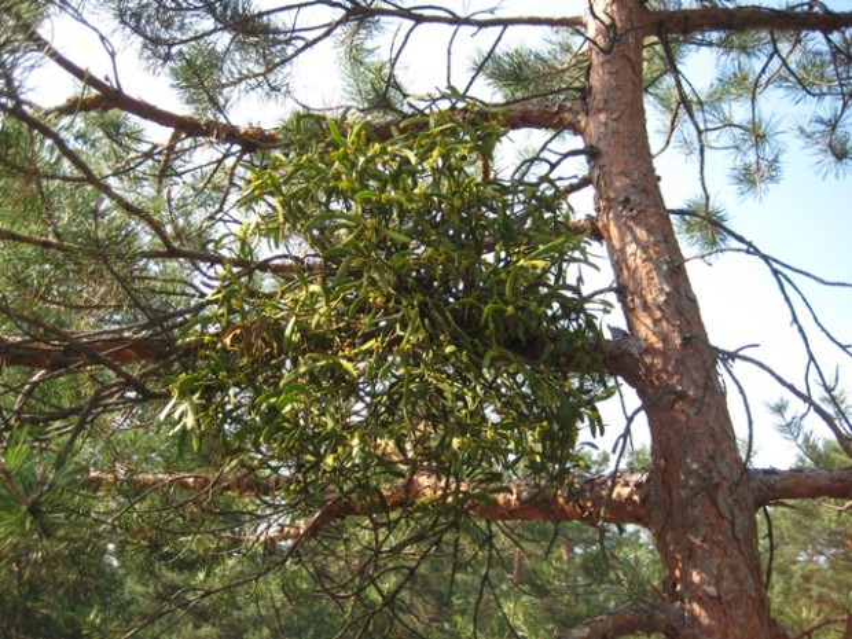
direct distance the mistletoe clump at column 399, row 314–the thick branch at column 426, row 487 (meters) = 0.48
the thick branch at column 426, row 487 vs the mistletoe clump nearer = mistletoe clump
